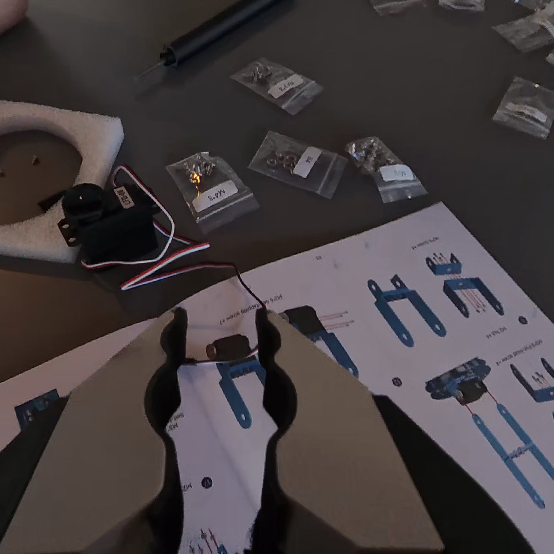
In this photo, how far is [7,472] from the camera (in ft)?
0.213

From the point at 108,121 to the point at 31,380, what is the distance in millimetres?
185

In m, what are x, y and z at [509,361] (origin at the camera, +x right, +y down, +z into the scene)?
(0.127, 0.051, 0.243)

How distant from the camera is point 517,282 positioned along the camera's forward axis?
0.914 feet

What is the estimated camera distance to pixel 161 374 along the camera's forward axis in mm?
96

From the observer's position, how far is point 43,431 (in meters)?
0.075

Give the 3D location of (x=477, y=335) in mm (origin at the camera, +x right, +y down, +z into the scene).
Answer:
(112, 38, 249)

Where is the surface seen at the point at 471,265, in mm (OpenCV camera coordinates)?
(119, -2, 281)

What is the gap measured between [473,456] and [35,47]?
42.6 cm

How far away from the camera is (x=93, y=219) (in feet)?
0.690

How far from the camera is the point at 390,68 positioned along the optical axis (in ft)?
1.269

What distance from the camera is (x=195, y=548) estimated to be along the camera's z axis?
0.533 ft

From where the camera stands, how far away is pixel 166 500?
0.209 feet

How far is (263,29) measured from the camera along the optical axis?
398mm
